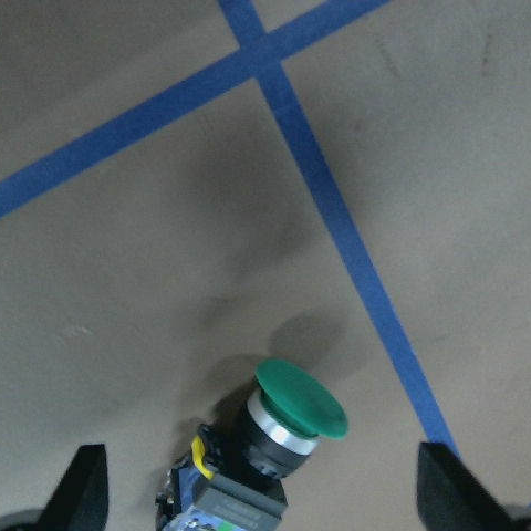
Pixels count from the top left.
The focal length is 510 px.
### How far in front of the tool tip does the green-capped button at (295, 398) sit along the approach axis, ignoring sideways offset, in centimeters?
Roughly 1.1 cm.

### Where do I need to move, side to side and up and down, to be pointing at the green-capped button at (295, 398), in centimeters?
1.1 cm right / 1.3 cm up.

